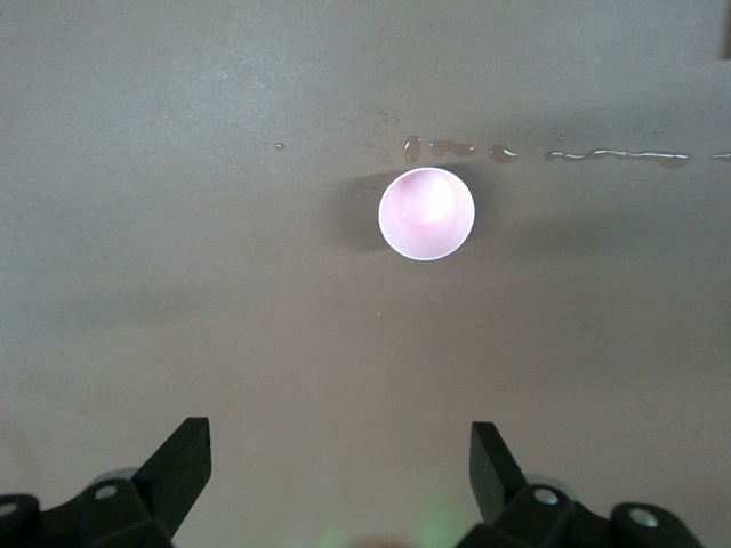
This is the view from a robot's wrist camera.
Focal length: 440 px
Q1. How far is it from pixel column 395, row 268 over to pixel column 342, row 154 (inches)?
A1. I'd say 5.0 inches.

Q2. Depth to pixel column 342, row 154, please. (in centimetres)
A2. Its depth is about 42.7 centimetres.

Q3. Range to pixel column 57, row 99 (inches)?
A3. Its depth is about 16.5 inches.

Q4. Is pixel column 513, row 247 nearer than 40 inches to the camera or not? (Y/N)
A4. Y

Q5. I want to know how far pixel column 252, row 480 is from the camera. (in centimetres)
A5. About 57.8 centimetres from the camera.

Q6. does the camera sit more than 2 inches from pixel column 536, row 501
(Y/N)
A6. Y

